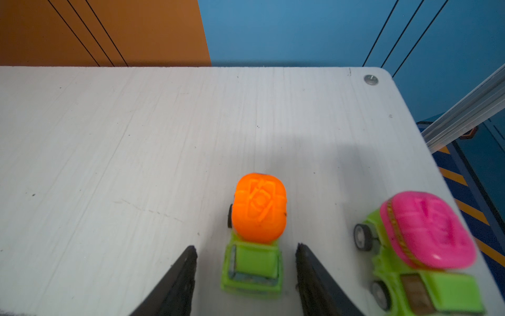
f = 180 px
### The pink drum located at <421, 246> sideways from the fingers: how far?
The side offset from the fingertips to the pink drum located at <421, 246> works out to 6.8 cm to the right.

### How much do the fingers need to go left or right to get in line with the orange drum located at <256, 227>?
Centering the tool tip on the orange drum located at <256, 227> calls for a sideways translation of 0.5 cm to the right.

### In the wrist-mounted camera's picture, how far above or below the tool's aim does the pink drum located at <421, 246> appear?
Looking through the wrist camera, the vertical separation between the gripper's forward line and the pink drum located at <421, 246> is 2.6 cm up.

